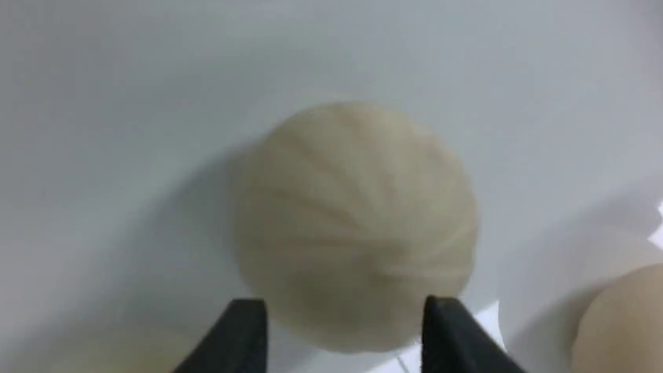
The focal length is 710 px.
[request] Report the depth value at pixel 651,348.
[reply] 16.0 centimetres
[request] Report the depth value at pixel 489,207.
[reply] 18.0 centimetres
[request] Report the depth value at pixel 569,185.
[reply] 18.7 centimetres
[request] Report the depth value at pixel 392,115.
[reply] 15.0 centimetres
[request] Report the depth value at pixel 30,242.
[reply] 14.6 centimetres
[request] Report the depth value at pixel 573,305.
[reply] 19.1 centimetres
